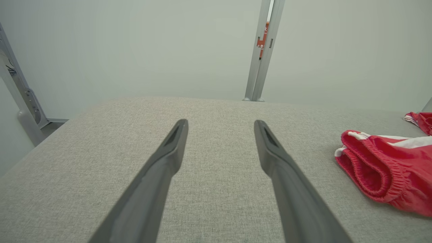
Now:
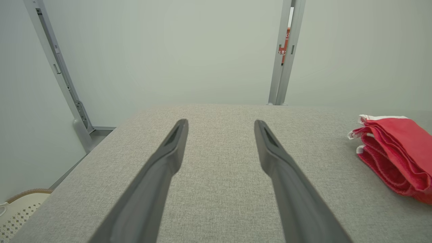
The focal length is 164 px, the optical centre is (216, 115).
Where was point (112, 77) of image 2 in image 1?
[68, 62]
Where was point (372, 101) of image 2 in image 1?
[342, 99]
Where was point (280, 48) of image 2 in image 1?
[259, 41]
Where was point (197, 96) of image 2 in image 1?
[170, 87]
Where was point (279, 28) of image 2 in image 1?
[258, 21]
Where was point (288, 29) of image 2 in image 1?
[267, 23]
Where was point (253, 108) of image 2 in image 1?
[228, 104]
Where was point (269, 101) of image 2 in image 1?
[246, 96]
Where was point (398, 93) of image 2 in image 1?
[366, 93]
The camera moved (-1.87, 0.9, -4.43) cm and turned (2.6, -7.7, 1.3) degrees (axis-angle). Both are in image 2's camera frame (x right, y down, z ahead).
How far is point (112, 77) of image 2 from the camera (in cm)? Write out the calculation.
In image 1: (68, 62)
Lens distortion: too large to triangulate
Depth by eye ≈ 76.7 cm
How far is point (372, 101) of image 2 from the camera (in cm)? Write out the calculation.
In image 1: (342, 99)
Lens distortion: too large to triangulate
Depth by eye ≈ 74.5 cm
